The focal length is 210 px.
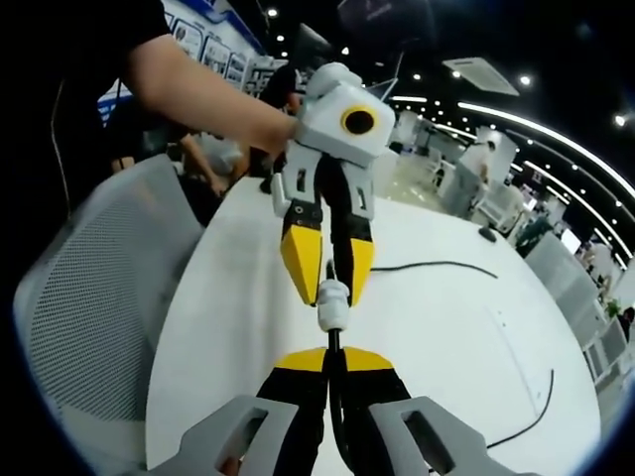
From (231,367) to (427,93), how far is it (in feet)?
21.03

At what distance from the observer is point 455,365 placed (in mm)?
231

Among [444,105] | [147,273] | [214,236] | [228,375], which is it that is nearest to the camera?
[228,375]

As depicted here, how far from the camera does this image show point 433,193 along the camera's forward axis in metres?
4.12

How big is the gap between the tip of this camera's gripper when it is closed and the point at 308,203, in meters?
0.10

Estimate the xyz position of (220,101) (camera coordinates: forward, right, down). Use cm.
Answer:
(20.2, -13.8, -18.9)

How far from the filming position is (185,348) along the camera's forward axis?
0.578 ft

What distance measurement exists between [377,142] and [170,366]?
0.31 metres

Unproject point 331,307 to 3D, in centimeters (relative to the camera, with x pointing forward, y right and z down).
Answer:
(11.7, 0.3, 3.6)

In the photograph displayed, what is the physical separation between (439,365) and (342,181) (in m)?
0.27

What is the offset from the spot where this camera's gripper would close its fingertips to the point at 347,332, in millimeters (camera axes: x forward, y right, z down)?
(129, 24, 50)

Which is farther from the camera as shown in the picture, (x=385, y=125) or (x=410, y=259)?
(x=410, y=259)

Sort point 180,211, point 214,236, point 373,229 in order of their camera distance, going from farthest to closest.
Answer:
point 373,229
point 214,236
point 180,211

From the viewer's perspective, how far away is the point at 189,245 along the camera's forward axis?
11.94 inches

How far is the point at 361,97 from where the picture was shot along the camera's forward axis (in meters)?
0.13

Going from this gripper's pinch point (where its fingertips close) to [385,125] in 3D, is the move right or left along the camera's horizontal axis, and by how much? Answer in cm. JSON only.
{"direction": "right", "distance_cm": 4.6}

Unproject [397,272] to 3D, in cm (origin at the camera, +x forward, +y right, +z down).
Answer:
(38.1, 13.6, 5.0)

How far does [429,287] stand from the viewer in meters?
0.37

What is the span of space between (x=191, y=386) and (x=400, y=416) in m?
0.21

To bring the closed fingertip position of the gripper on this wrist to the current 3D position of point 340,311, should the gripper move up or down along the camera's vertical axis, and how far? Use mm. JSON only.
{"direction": "up", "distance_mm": 24}

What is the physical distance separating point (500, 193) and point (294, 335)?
11.758 ft

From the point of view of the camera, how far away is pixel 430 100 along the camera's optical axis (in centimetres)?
427.0

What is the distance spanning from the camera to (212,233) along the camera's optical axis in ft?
1.12

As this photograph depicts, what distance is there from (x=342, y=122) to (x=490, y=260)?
690mm

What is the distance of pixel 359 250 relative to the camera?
15.0 cm

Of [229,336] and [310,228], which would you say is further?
[229,336]

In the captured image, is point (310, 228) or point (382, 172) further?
point (382, 172)
